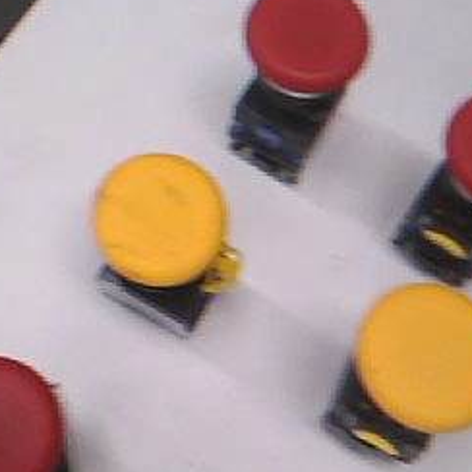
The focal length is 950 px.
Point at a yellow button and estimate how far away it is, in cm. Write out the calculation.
Pixel: (428, 343)
Edges: (409, 424), (444, 287)
Size in pixels = √((444 - 409)² + (424 - 287)²) = 141 px
Actual size ≈ 3.7 cm
Distance = focal length × actual size / size in pixels = 950 × 3.7 / 141 = 24.9 cm
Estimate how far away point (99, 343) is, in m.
0.321
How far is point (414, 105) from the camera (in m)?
0.356
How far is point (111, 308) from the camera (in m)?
0.325
